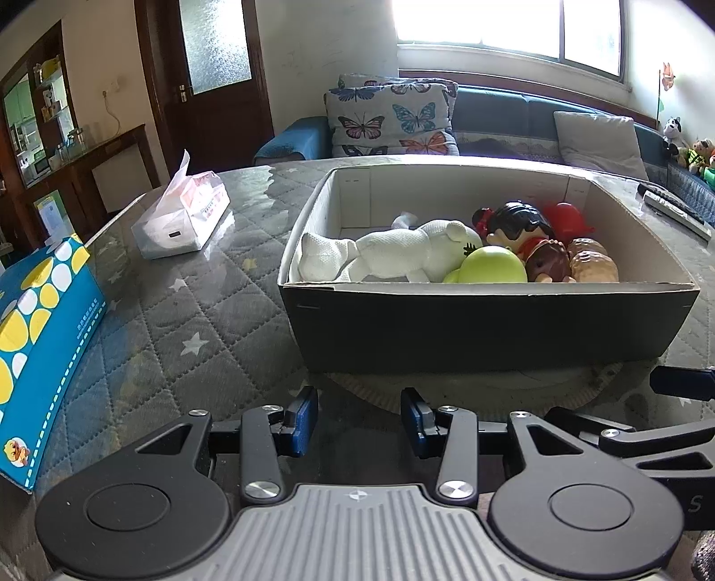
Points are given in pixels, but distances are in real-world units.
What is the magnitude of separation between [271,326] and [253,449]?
175 mm

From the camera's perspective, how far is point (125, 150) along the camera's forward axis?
1.744 m

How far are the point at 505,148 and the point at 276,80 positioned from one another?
1.365 m

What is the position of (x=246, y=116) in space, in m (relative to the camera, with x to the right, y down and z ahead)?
(-0.756, -1.317, 1.836)

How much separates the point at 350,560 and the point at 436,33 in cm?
279.5

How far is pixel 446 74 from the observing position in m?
1.741

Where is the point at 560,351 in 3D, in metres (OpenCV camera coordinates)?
(0.124, 0.023, 0.178)

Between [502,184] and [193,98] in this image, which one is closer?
[502,184]

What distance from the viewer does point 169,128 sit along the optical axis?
175.6cm

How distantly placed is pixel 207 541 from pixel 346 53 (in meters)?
2.060

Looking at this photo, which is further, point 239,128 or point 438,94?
point 239,128

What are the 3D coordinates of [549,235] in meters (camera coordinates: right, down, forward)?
(0.152, -0.064, 0.231)

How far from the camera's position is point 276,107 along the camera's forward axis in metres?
1.666

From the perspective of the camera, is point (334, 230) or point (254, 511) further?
point (334, 230)

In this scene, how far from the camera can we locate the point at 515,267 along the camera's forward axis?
200mm

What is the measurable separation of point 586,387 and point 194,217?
0.398 meters

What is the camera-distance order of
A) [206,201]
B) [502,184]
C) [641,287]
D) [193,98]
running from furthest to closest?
[193,98]
[206,201]
[502,184]
[641,287]

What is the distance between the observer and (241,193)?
18.26 inches

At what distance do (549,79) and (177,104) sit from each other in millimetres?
2784

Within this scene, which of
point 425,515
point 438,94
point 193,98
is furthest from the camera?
point 193,98

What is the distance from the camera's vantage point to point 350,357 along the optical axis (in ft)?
0.629

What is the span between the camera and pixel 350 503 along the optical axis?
0.189 ft

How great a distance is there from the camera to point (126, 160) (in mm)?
1805
